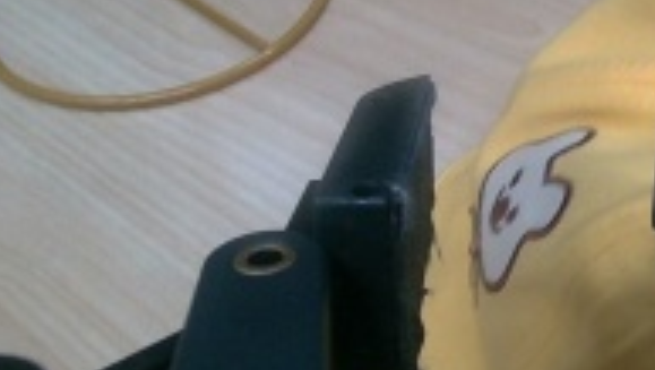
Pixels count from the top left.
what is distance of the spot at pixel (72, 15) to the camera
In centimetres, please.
34.7 centimetres
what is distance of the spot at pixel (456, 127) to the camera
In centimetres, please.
28.2 centimetres
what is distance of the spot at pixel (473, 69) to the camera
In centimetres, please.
29.9 centimetres
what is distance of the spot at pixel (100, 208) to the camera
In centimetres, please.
28.0 centimetres
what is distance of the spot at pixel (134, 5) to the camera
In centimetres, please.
34.7 centimetres
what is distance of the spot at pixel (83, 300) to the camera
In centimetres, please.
25.9 centimetres
